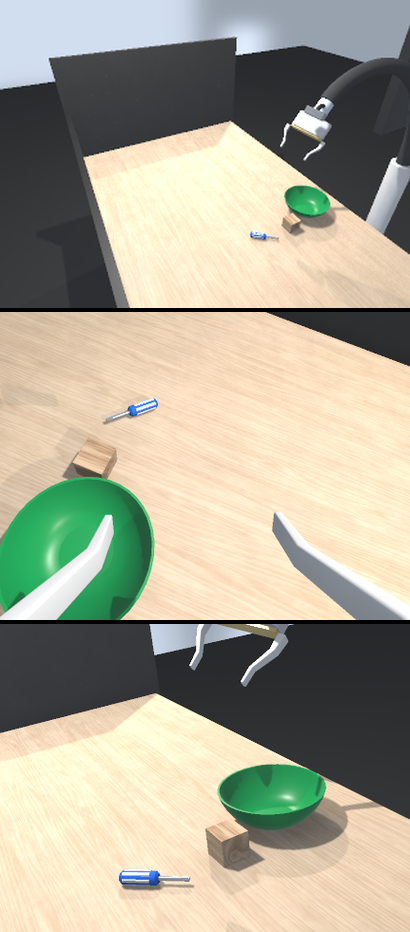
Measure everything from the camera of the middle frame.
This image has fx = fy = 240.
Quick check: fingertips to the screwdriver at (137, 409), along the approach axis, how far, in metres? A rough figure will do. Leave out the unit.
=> 0.27
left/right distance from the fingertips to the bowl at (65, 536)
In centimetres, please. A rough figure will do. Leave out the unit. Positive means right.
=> -14
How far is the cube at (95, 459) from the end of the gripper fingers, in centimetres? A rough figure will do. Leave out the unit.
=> 21
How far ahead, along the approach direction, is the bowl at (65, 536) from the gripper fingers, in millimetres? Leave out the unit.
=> 135
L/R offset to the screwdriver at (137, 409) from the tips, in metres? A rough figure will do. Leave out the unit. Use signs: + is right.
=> -0.07
